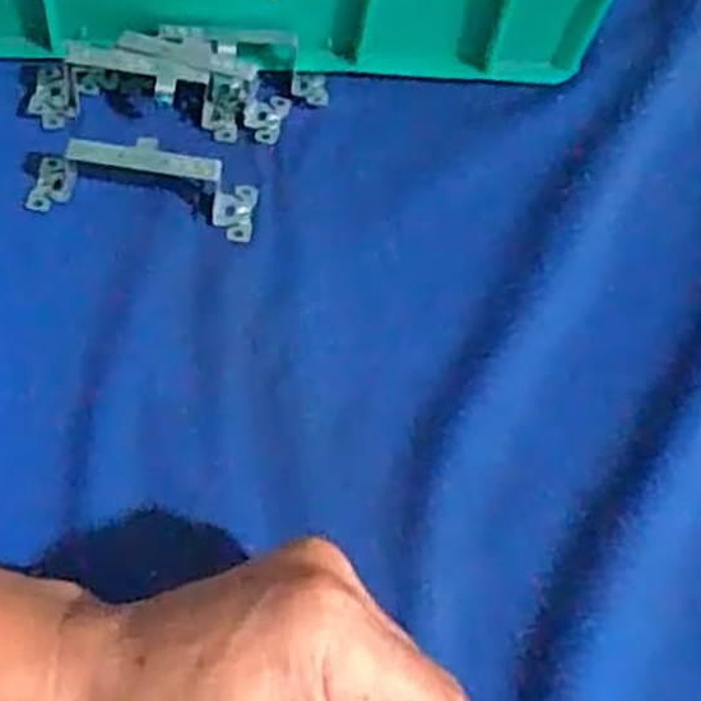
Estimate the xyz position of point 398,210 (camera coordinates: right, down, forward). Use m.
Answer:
(0.021, -0.067, 0.456)

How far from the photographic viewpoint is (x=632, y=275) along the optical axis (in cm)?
45.5

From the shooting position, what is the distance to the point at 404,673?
286 mm

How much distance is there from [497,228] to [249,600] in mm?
238

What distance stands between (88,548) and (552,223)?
0.839 ft

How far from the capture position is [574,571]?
0.39m

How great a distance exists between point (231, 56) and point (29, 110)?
0.341ft

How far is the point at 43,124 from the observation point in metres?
0.45

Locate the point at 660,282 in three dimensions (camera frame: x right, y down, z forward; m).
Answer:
(0.136, -0.033, 0.455)

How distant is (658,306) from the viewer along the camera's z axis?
1.471 feet

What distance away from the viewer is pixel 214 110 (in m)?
0.47

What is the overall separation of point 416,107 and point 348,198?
0.07 meters

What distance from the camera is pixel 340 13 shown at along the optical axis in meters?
0.46

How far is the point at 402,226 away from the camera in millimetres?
453

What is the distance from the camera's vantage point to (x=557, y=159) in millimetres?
480

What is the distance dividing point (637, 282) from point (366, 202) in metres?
0.12

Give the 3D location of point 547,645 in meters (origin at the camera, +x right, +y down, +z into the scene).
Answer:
(0.067, 0.101, 0.374)
